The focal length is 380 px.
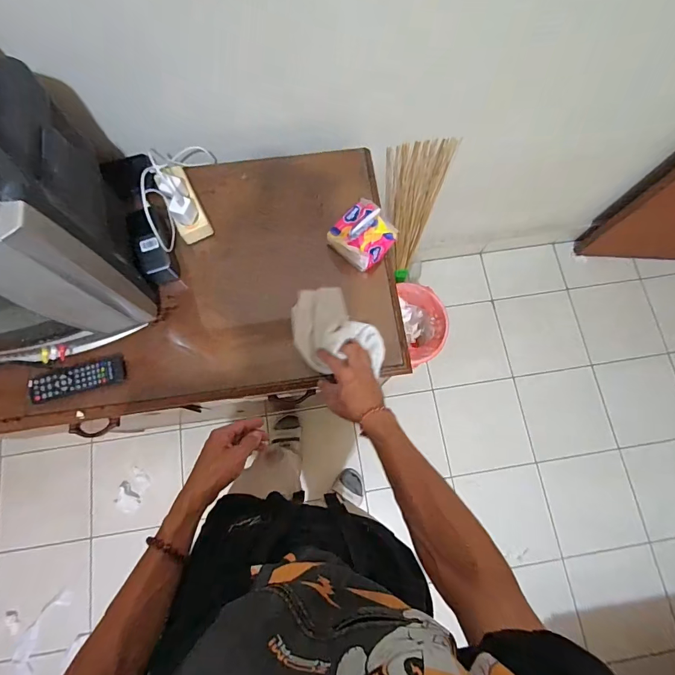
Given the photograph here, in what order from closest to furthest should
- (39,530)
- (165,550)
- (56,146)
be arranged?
(165,550)
(56,146)
(39,530)

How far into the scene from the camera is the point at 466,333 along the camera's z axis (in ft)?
4.959

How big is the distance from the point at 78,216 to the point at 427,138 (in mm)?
762

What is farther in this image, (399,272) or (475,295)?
(475,295)

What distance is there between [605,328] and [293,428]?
1.249 m

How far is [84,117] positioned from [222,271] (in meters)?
0.358

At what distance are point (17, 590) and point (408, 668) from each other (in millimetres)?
1612

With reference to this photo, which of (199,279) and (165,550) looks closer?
(165,550)

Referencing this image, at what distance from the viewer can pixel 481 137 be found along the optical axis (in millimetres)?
1397

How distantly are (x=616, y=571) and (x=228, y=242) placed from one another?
1615mm

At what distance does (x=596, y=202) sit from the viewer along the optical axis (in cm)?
146.3

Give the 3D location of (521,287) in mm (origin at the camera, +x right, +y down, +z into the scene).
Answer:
(853, -234, 1787)

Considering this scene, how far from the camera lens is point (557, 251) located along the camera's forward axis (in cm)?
162.4

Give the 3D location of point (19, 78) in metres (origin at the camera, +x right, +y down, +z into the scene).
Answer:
(-0.404, -0.329, 0.489)

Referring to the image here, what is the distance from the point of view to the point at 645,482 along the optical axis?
1.541 metres

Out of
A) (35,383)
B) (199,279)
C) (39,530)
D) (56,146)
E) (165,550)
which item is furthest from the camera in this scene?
(39,530)

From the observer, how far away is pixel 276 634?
0.301 m

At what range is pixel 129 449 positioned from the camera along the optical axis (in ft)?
4.336

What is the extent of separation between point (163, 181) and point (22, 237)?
1.072 ft

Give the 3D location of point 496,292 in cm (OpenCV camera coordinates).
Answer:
(77.2, -21.8, 186.7)

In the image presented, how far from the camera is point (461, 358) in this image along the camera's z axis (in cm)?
149.8

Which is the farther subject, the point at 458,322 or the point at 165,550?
the point at 458,322

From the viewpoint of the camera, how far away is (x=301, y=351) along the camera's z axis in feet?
2.207
